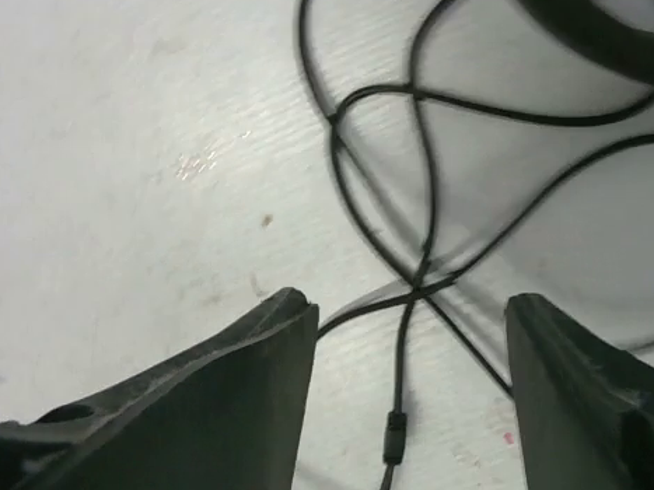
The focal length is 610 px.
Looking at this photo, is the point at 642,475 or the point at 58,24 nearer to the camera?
the point at 642,475

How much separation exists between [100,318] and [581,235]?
0.656 feet

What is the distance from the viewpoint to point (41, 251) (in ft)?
0.888

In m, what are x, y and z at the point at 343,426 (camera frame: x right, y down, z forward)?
(0.008, 0.076, 0.260)

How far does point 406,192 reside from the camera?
8.83 inches

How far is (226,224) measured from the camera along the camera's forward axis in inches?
9.70

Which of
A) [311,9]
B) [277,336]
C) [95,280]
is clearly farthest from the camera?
[95,280]

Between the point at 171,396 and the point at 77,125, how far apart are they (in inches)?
7.65

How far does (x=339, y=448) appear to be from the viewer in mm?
264

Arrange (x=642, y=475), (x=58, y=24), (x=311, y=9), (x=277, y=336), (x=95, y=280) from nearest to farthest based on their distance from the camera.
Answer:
(x=642, y=475)
(x=277, y=336)
(x=311, y=9)
(x=58, y=24)
(x=95, y=280)

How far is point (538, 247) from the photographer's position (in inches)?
8.56

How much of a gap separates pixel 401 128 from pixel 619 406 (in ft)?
0.523

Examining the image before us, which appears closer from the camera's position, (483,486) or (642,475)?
(642,475)

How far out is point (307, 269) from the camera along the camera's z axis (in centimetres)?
24.3

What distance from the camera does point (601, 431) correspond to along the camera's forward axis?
71 millimetres

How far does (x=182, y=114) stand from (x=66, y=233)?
0.073 meters

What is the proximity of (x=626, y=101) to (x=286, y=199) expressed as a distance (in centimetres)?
12.9

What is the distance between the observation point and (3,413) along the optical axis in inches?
11.87

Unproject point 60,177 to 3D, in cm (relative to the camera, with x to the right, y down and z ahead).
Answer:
(-10.4, -2.7, 25.8)

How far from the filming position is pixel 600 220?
20.9 centimetres

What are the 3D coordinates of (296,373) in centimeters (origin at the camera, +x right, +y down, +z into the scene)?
(-0.6, 2.8, 13.4)

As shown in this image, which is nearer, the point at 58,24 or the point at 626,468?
the point at 626,468

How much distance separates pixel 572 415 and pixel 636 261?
5.81 inches
